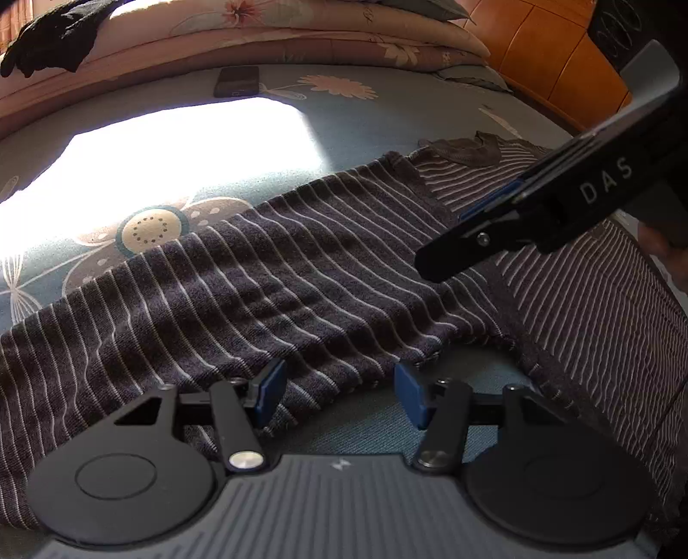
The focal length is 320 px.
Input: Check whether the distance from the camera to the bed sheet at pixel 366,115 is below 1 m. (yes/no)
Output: yes
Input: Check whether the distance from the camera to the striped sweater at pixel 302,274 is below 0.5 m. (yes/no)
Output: yes
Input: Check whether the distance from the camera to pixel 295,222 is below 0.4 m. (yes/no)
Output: yes
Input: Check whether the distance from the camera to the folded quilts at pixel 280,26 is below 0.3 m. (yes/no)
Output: no
